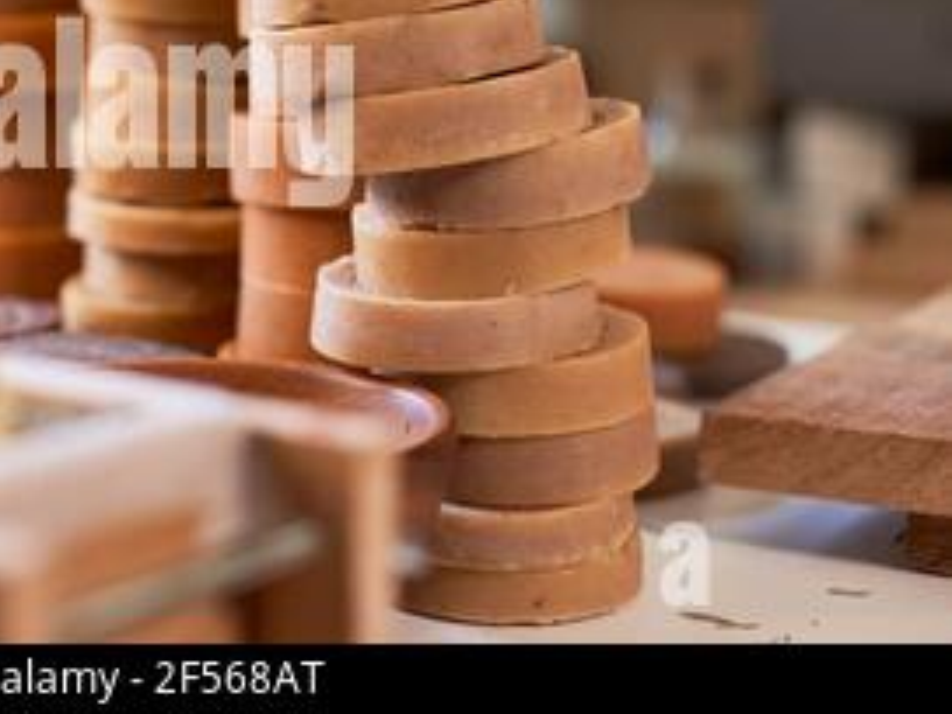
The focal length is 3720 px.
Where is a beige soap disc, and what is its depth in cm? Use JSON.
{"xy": [449, 327], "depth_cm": 98.3}
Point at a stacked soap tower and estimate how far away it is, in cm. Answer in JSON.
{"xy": [470, 215], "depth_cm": 98.2}
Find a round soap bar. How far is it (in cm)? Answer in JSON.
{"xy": [453, 124], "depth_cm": 96.8}
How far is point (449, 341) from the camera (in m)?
0.98
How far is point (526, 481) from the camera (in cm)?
99.6
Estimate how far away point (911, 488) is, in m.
1.03
